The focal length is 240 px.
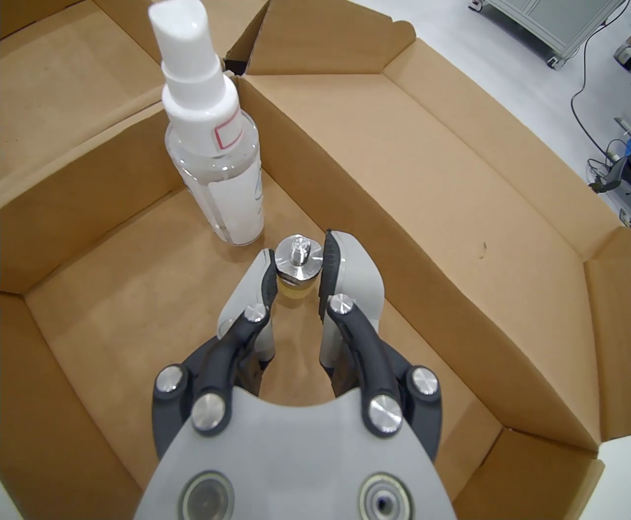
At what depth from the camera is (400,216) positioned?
13.9cm

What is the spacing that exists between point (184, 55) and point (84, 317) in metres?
0.183

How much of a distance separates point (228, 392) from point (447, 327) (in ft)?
0.495

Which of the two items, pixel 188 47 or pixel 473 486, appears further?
pixel 473 486

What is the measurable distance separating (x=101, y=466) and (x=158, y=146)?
0.643 ft

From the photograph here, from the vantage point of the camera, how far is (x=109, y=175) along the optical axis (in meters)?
0.149

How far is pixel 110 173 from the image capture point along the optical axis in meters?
0.148

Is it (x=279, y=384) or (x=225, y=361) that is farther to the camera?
(x=279, y=384)

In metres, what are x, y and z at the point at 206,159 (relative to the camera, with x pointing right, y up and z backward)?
(-0.040, 0.038, -0.097)

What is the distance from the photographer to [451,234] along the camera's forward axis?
0.149 meters

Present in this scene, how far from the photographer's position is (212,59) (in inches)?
2.82

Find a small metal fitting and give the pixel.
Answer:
[294, 257]

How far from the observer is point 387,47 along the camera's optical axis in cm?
24.4

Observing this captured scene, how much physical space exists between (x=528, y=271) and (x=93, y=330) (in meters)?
0.313

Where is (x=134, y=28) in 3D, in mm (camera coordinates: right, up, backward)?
(-176, 232, -226)

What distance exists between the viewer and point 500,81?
4.692 ft

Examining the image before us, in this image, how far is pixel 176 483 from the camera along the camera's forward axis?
1.78 inches

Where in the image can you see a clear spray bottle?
[216,147]

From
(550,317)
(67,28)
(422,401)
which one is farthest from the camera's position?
(67,28)
